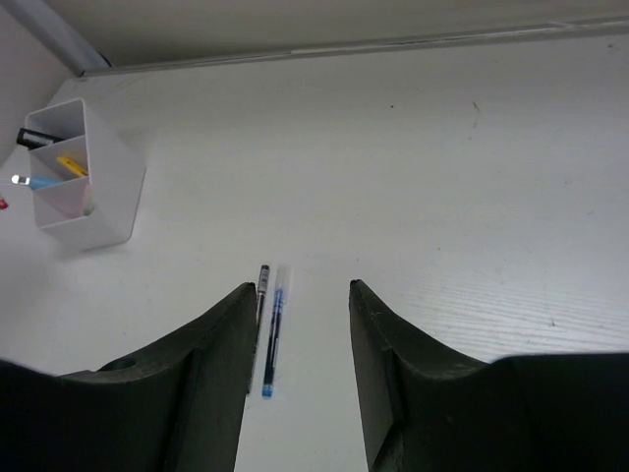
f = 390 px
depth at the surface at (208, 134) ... 23.9 inches
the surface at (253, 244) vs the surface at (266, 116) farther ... the surface at (266, 116)
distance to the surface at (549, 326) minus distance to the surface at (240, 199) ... -7.0 inches
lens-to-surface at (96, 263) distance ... 21.3 inches
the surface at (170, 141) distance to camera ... 24.6 inches
